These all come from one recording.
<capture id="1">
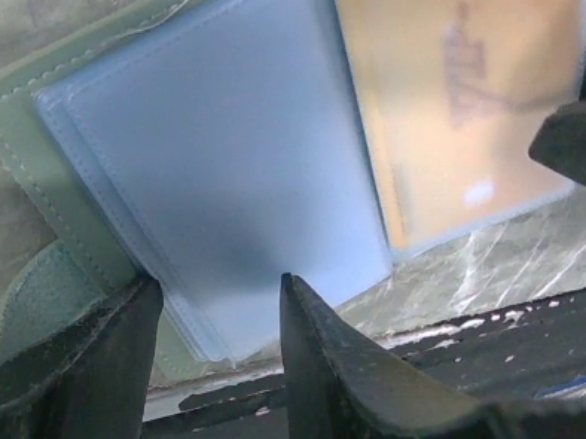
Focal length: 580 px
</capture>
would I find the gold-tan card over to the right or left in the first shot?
Right
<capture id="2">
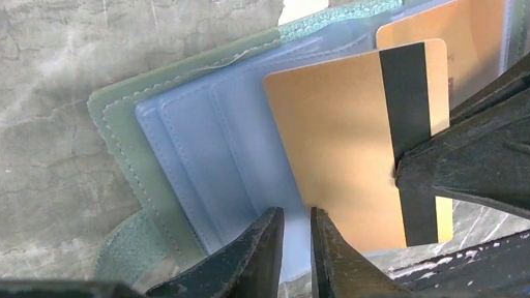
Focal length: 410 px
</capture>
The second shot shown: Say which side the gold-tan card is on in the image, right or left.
Right
